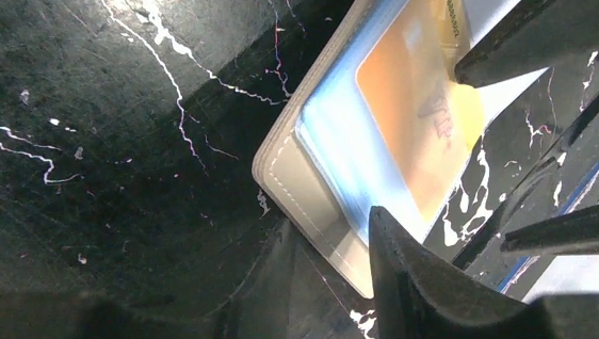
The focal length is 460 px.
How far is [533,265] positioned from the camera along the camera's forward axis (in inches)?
13.77

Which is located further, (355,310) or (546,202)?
(546,202)

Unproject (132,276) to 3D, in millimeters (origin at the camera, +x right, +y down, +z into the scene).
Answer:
(-46, 29, 131)

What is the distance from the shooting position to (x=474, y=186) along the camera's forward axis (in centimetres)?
23.3

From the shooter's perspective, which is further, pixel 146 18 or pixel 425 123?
pixel 425 123

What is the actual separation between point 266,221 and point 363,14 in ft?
0.23

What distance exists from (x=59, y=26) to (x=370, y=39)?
7.4 centimetres

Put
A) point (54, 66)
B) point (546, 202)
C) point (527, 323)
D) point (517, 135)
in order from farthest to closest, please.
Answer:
point (546, 202), point (517, 135), point (54, 66), point (527, 323)

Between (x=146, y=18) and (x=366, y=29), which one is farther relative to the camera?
(x=366, y=29)

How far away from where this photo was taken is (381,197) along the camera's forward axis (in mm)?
158

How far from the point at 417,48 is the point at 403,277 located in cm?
7.9

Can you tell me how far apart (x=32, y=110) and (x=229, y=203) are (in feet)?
0.19

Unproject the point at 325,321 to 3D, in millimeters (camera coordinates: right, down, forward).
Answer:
(12, 66, 202)

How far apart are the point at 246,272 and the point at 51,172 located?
0.05 meters

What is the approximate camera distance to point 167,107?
0.379 feet

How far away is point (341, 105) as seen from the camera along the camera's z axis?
0.13 metres

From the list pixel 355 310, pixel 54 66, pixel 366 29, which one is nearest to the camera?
pixel 54 66

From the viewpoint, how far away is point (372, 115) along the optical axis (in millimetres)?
137

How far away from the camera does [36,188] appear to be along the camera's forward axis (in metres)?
0.11

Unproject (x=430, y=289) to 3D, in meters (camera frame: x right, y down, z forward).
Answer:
(0.023, 0.021, 0.078)

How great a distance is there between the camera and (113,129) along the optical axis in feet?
0.36

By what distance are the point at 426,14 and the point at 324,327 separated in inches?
5.43

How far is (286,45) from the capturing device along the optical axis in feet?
0.42
